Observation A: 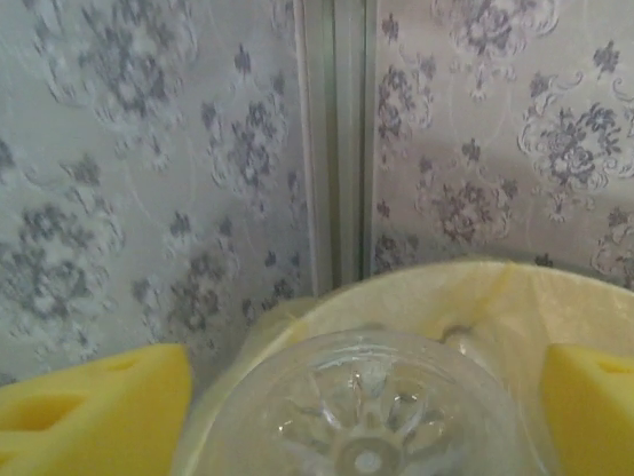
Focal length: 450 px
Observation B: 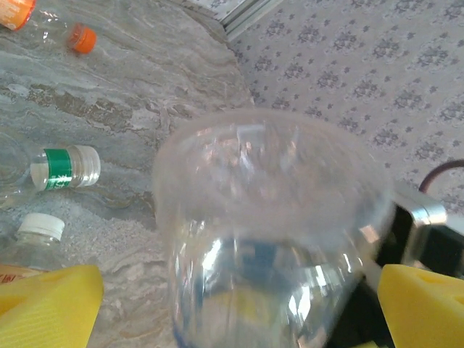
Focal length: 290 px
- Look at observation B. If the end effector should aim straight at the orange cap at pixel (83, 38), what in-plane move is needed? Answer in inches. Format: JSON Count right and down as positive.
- {"right_in": -7.2, "down_in": -2.9}
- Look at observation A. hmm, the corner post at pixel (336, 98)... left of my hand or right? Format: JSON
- {"value": "left"}
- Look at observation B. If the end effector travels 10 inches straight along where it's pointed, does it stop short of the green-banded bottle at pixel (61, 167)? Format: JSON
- {"value": false}
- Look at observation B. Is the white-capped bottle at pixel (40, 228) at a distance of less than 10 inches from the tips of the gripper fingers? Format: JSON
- {"value": true}
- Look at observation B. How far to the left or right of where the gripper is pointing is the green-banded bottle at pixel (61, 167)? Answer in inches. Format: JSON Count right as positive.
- {"right_in": -6.1}
